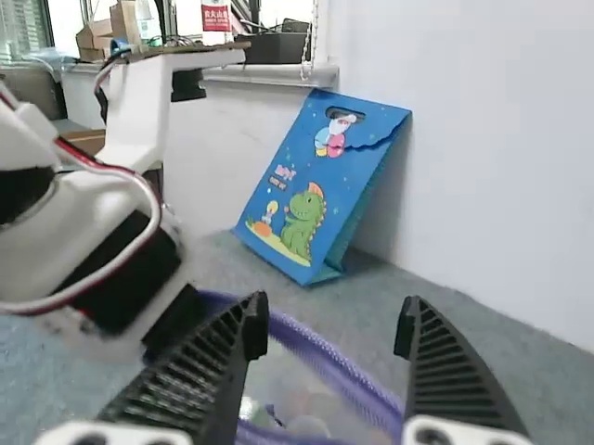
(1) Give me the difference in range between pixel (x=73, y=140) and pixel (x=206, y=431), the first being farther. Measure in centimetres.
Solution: About 117.7 cm
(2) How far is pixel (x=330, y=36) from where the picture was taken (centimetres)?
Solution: About 62.5 cm
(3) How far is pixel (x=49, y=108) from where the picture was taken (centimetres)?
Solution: About 214.0 cm
